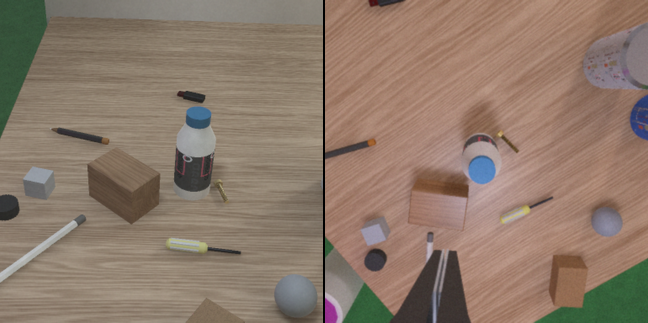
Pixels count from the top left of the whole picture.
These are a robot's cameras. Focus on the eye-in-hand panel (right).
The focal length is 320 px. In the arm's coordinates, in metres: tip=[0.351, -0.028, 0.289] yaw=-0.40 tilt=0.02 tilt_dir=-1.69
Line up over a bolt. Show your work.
Bolt: pixel (507, 140)
Going straight down, the gripper lands at: (466, 134)
Error right in the picture ~ 0.058 m
Error up in the picture ~ -0.007 m
Picture right, in the arm's axes = (cos(yaw), sin(yaw)) = (cos(-0.40), sin(-0.40)) = (0.921, -0.389)
Picture up, in the arm's axes = (-sin(yaw), cos(yaw)) = (0.389, 0.921)
Move = error right * picture right + error up * picture up = 0.058 * (0.921, -0.389) + (-0.007) * (0.389, 0.921) = (0.051, -0.029) m
Goal = tip + move = (0.351, -0.028) + (0.051, -0.029) = (0.402, -0.057) m
Length of the move = sqrt(0.051**2 + (-0.029)**2) = 0.059 m
Already lined up (within 0.02 m)? 0.059 >= 0.02, so no
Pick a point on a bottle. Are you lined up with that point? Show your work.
Bottle: pixel (481, 158)
Going straight down, the gripper lands at: (466, 134)
Error right in the picture ~ 0.020 m
Error up in the picture ~ -0.008 m
Picture right, in the arm's axes = (cos(yaw), sin(yaw)) = (cos(-0.40), sin(-0.40)) = (0.921, -0.389)
Picture up, in the arm's axes = (-sin(yaw), cos(yaw)) = (0.389, 0.921)
Move = error right * picture right + error up * picture up = 0.020 * (0.921, -0.389) + (-0.008) * (0.389, 0.921) = (0.015, -0.015) m
Goal = tip + move = (0.351, -0.028) + (0.015, -0.015) = (0.366, -0.043) m
Length of the move = sqrt(0.015**2 + (-0.015)**2) = 0.021 m
Lined up (within 0.02 m)? 0.021 >= 0.02, so no
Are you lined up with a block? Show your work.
Block: pixel (439, 204)
Going straight down, the gripper lands at: (466, 134)
Error right in the picture ~ -0.032 m
Error up in the picture ~ -0.088 m
Picture right, in the arm's axes = (cos(yaw), sin(yaw)) = (cos(-0.40), sin(-0.40)) = (0.921, -0.389)
Picture up, in the arm's axes = (-sin(yaw), cos(yaw)) = (0.389, 0.921)
Move = error right * picture right + error up * picture up = -0.032 * (0.921, -0.389) + (-0.088) * (0.389, 0.921) = (-0.064, -0.069) m
Goal = tip + move = (0.351, -0.028) + (-0.064, -0.069) = (0.287, -0.097) m
Length of the move = sqrt((-0.064)**2 + (-0.069)**2) = 0.094 m
Lined up (within 0.02 m)? 0.094 >= 0.02, so no
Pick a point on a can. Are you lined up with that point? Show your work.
Can: pixel (637, 57)
Going straight down, the gripper lands at: (466, 134)
Error right in the picture ~ 0.170 m
Error up in the picture ~ 0.101 m
Picture right, in the arm's axes = (cos(yaw), sin(yaw)) = (cos(-0.40), sin(-0.40)) = (0.921, -0.389)
Picture up, in the arm's axes = (-sin(yaw), cos(yaw)) = (0.389, 0.921)
Move = error right * picture right + error up * picture up = 0.170 * (0.921, -0.389) + 0.101 * (0.389, 0.921) = (0.196, 0.027) m
Goal = tip + move = (0.351, -0.028) + (0.196, 0.027) = (0.547, -0.001) m
Length of the move = sqrt(0.196**2 + 0.027**2) = 0.198 m
Lined up (within 0.02 m)? 0.198 >= 0.02, so no
